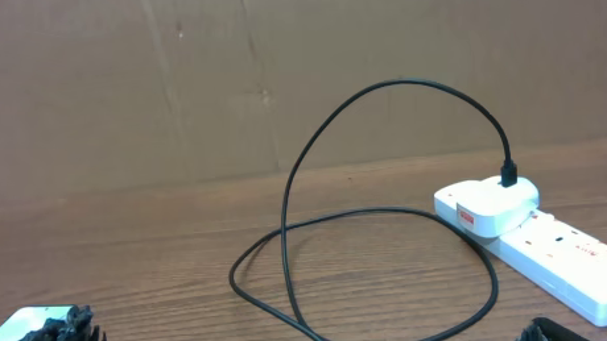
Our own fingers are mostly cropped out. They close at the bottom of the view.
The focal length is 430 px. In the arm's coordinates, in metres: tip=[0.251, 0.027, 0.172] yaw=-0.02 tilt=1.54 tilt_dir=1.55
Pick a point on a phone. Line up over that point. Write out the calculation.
Phone: pixel (25, 321)
Spot straight below the gripper: below the image
Gap right in the image ~ -0.321 m
Gap up in the image ~ 0.241 m
Image right, in the arm's axes = (cos(yaw), sin(yaw)) = (cos(-0.02), sin(-0.02)) = (1.000, -0.020)
Image up, in the arm's axes = (-sin(yaw), cos(yaw)) = (0.020, 1.000)
Move = gap right * image right + gap up * image up = -0.321 * (1.000, -0.020) + 0.241 * (0.020, 1.000) = (-0.316, 0.247) m
New position = tip + move = (0.251, 0.027) + (-0.316, 0.247) = (-0.065, 0.274) m
Length of the move = sqrt((-0.316)**2 + 0.247**2) = 0.401 m
Lined up before the move (within 0.02 m)? 0.401 >= 0.02, so no
